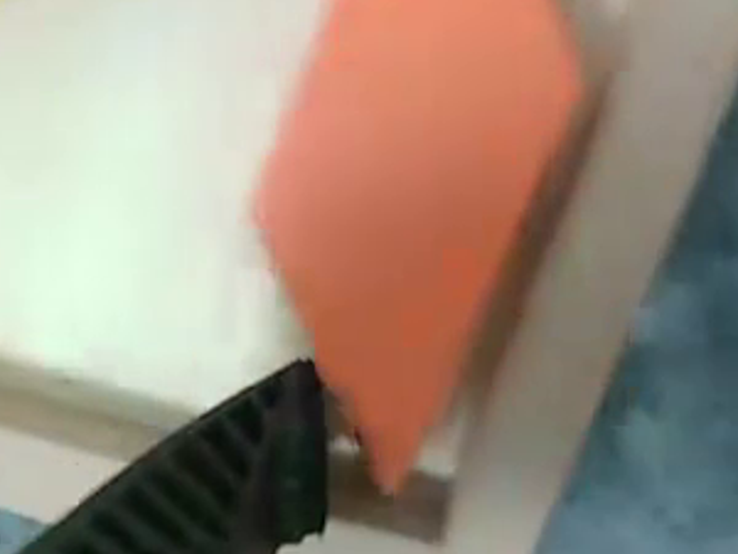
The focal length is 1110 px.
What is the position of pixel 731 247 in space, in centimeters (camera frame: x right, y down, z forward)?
(3.8, -0.3, 11.7)

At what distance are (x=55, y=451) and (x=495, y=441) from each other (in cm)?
4.8

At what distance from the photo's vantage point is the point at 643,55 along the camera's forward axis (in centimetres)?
10.9

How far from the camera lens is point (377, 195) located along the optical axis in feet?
0.37

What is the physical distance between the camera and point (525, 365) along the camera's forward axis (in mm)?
122

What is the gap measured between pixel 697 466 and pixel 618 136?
0.04 metres

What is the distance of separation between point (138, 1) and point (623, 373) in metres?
0.07

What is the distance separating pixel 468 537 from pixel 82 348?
0.160 feet

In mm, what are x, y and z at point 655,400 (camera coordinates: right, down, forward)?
(31, 13, 123)

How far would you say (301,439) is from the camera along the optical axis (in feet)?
0.38

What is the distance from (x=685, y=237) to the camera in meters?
0.12

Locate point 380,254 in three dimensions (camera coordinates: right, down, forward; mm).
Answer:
(1, -2, 115)

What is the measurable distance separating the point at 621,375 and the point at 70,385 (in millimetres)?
62

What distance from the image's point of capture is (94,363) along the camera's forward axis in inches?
5.08

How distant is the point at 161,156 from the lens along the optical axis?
4.72 inches

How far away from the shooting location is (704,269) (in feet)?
0.39

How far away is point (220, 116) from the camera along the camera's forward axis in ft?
0.39

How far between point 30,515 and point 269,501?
3.4 cm
